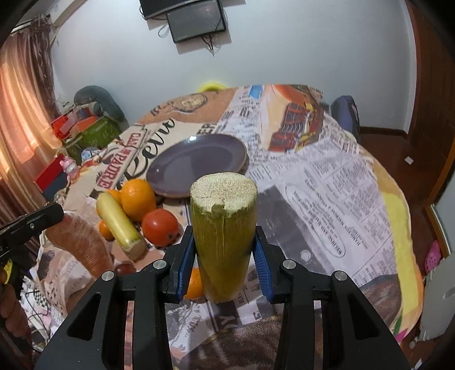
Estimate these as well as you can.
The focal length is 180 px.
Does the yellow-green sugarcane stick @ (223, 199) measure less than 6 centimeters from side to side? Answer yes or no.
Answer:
Yes.
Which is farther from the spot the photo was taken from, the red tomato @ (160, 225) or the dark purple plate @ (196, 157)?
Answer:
Probably the dark purple plate.
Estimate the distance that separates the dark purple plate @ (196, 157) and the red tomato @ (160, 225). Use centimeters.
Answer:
roughly 19.0 centimeters
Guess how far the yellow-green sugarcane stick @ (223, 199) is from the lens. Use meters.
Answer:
0.084 meters, roughly.
